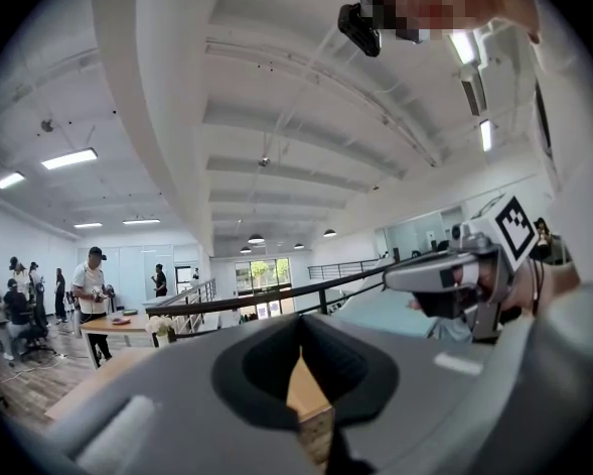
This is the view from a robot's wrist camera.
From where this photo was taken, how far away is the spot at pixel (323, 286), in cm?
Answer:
~154.8 cm
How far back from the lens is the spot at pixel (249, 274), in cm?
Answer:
~660.2 cm
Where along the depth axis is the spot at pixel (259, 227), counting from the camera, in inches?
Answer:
~271.1 in
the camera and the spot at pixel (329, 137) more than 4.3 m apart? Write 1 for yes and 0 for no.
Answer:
0
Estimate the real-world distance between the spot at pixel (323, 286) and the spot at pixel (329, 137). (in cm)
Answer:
~296.4 cm
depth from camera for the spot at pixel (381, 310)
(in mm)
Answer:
~1144 mm
